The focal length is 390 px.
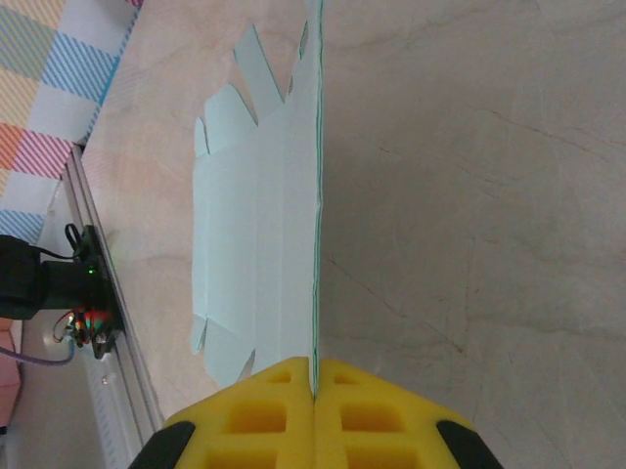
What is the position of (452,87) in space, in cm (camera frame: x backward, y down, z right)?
(-21.8, -8.5, 8.2)

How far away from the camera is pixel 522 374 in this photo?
177mm

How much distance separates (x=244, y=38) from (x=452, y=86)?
0.754 feet

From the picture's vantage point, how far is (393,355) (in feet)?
0.73

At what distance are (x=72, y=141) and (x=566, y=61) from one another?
2.488 feet

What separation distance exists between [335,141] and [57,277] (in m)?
0.40

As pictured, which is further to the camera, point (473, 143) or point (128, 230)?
point (128, 230)

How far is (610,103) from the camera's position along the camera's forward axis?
167mm

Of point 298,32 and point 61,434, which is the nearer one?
point 298,32

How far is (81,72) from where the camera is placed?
24.70 inches

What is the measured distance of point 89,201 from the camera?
599 mm

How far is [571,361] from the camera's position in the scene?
165mm

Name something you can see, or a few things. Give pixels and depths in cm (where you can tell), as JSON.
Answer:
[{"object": "aluminium rail", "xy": [114, 276], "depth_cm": 49.9}, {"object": "paper box", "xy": [259, 225]}]

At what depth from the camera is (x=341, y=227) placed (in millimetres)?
258

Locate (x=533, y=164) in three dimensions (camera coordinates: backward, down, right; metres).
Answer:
(-0.185, -0.035, 0.109)

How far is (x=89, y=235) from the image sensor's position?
550 mm

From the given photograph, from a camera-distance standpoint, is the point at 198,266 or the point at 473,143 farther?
the point at 198,266

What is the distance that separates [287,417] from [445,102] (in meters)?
0.20
